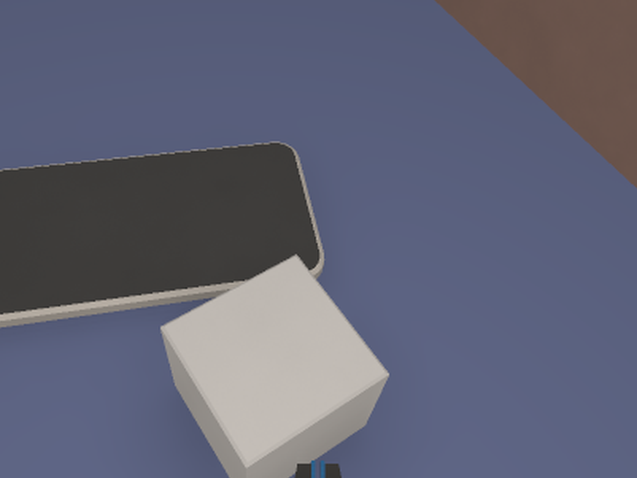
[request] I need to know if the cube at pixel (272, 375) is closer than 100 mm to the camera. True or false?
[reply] False.
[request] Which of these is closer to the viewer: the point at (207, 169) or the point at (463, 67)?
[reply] point at (207, 169)
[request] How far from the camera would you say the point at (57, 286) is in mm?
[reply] 246
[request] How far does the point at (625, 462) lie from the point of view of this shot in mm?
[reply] 237
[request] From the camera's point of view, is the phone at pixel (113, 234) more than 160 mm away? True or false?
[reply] True.
